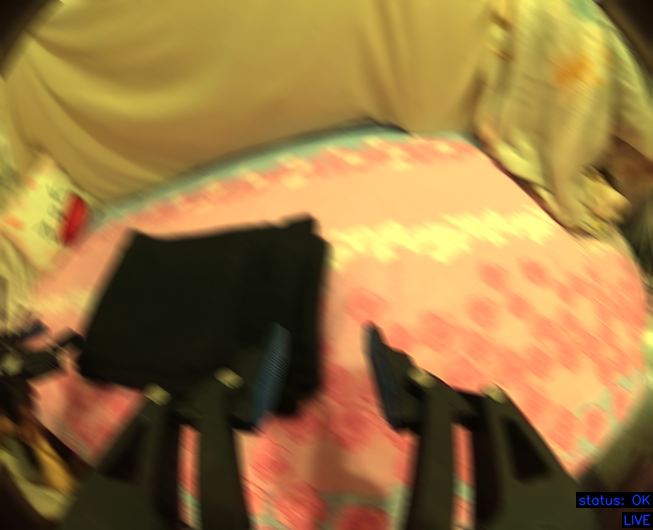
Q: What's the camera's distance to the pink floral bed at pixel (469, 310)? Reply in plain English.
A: From the lens, the pink floral bed at pixel (469, 310) is about 7.8 inches away.
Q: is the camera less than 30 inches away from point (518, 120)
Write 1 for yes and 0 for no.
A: 1
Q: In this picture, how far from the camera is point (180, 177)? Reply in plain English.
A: The picture puts point (180, 177) at a depth of 23.0 inches.
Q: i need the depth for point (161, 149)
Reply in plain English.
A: The range from the camera to point (161, 149) is 18.7 inches.
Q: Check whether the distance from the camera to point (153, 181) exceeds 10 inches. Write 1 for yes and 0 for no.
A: 1
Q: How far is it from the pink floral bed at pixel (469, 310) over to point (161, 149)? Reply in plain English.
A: The pink floral bed at pixel (469, 310) and point (161, 149) sit about 26.9 inches from each other.
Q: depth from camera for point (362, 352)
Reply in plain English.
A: By my estimate, point (362, 352) is 7.4 inches from the camera.
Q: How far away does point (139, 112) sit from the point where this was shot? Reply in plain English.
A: Relative to the camera, point (139, 112) sits at a depth of 14.3 inches.
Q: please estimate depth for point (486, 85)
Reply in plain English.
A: The camera is separated from point (486, 85) by 12.8 inches.
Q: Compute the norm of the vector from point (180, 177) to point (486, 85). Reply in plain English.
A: Between point (180, 177) and point (486, 85), the distance is 30.6 inches.
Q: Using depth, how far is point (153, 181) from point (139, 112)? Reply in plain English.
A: The real-world distance between point (153, 181) and point (139, 112) is approximately 9.7 inches.
